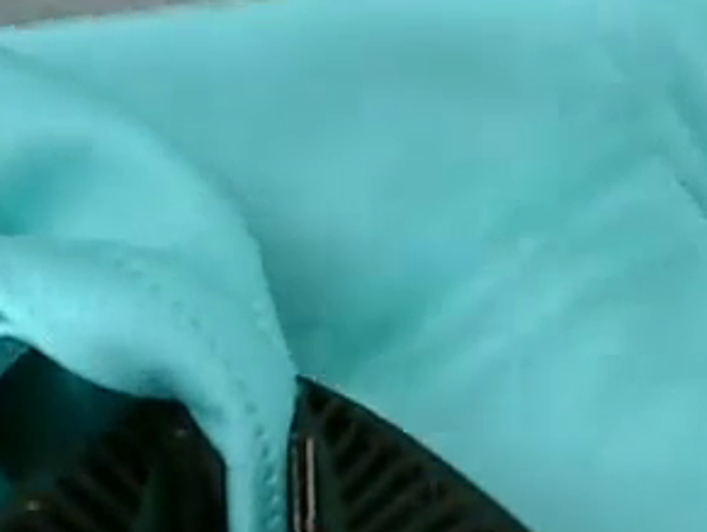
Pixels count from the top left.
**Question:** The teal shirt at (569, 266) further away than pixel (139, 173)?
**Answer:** yep

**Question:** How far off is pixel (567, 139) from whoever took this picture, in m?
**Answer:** Looks like 0.204m.

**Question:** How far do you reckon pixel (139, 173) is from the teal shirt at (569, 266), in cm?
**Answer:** ~9.6cm

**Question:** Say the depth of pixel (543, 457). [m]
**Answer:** The camera is 0.210m from pixel (543, 457).

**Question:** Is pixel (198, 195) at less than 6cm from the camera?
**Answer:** nope

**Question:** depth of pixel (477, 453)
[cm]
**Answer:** 20.6cm, roughly.

